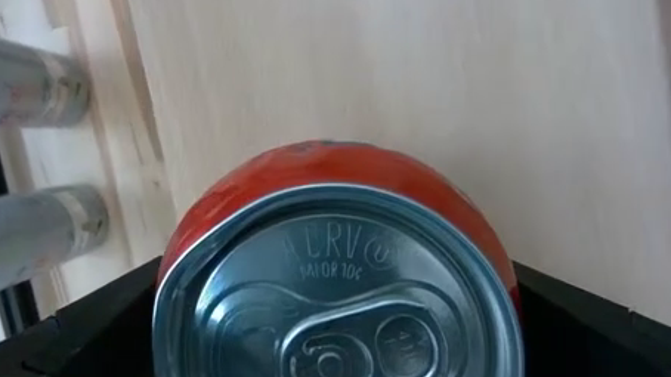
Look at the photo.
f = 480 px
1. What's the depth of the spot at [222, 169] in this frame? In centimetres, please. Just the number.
20.1
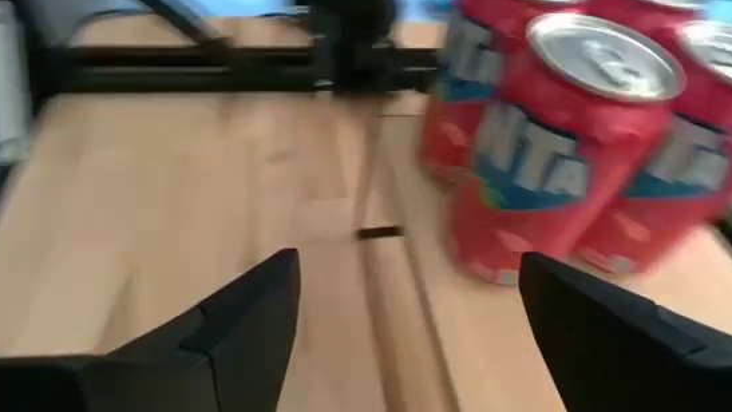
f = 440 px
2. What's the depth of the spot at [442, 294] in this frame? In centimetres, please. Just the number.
22.3
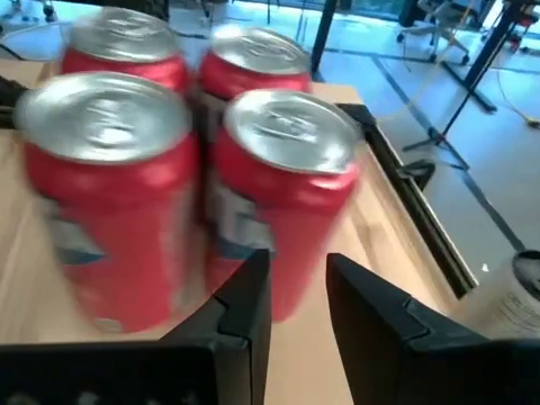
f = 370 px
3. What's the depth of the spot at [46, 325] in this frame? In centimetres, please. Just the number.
33.4
